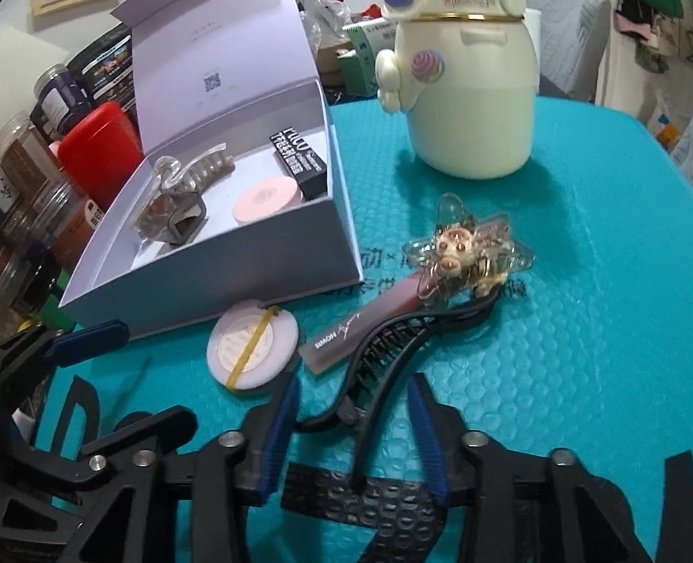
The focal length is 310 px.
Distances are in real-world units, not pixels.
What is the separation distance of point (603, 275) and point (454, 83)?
13.6cm

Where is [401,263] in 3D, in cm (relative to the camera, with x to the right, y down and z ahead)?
(3.1, -1.0, 16.8)

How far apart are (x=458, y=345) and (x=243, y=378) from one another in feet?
0.334

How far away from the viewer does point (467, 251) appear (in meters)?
0.115

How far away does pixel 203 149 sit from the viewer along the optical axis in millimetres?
297

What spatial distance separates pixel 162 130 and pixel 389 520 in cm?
39.9

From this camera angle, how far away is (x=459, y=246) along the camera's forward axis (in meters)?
0.118

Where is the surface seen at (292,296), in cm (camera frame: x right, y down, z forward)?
(-3.0, 0.8, 16.9)

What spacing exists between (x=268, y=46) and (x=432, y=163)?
0.223 meters

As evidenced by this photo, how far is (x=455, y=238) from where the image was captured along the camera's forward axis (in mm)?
121

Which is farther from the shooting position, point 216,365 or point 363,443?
point 216,365

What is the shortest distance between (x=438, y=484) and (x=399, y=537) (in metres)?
0.051

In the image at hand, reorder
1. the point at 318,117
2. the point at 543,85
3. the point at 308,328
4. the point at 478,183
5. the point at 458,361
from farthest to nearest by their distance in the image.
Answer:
the point at 543,85, the point at 318,117, the point at 478,183, the point at 308,328, the point at 458,361

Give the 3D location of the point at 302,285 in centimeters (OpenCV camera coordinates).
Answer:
(-2.4, 0.2, 16.4)

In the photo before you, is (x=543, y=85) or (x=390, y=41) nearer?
(x=390, y=41)

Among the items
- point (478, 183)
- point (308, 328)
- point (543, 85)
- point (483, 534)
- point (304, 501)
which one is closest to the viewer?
point (483, 534)

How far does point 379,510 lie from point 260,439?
6.3 cm

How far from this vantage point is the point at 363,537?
90 millimetres

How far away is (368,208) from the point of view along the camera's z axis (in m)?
0.202

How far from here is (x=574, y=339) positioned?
0.115m

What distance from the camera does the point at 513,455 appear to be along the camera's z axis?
6.7cm

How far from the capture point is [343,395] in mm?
118

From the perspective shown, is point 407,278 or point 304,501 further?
point 407,278
